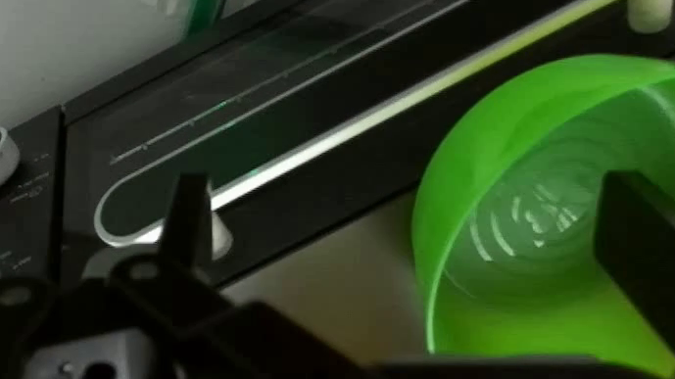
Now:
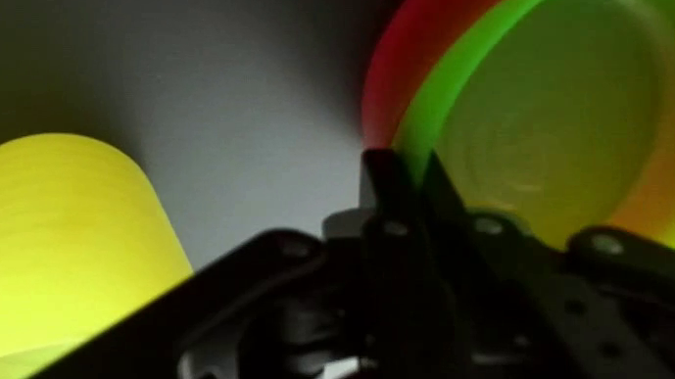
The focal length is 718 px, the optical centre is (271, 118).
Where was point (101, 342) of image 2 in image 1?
on the gripper
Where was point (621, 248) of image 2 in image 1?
on the gripper
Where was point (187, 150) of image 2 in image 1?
out of view
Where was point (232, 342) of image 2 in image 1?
on the gripper
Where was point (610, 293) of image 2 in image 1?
on the gripper
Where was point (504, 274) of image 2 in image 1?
on the gripper
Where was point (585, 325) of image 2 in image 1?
on the gripper
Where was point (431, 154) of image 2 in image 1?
on the gripper
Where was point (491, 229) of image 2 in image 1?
on the gripper
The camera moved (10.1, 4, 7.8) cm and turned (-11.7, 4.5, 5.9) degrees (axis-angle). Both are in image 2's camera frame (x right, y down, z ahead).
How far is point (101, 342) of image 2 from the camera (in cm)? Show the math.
In image 1: it moves with the camera, so can't triangulate
Depth by eye ≈ 9.7 cm
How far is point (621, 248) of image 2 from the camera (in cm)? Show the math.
In image 1: it moves with the camera, so can't triangulate
Depth by eye ≈ 11.8 cm
